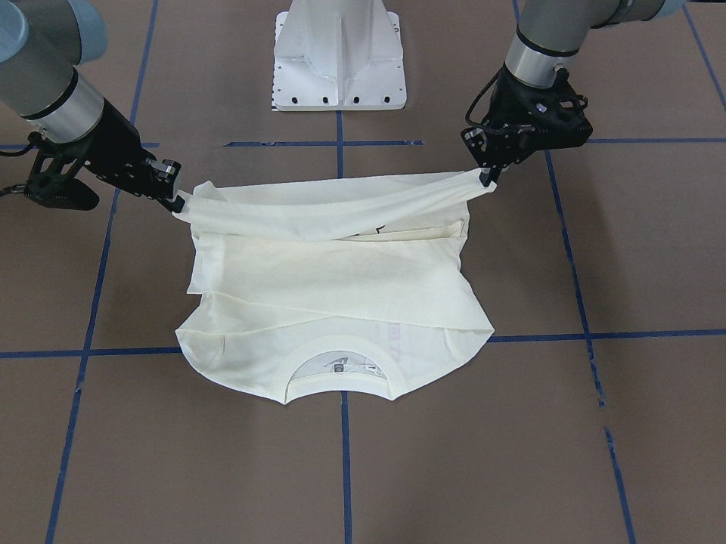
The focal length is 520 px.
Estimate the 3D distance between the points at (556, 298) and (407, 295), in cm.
25.6
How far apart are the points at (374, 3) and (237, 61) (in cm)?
31.8
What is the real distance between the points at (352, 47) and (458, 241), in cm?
42.2
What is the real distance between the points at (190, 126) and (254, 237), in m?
0.373
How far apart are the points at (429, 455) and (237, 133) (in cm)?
68.4
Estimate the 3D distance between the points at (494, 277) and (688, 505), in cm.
43.6
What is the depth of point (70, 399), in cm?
78.1
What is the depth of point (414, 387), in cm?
80.9
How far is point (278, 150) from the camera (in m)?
0.985
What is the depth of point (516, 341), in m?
0.849
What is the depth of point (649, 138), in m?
1.044
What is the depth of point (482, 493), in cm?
75.1
